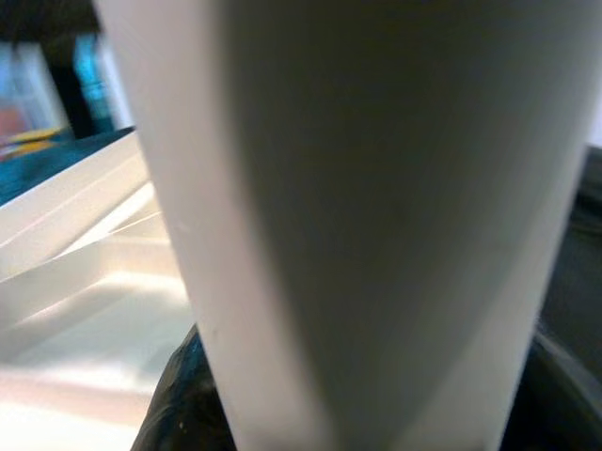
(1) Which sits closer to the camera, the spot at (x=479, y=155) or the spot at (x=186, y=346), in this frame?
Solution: the spot at (x=479, y=155)
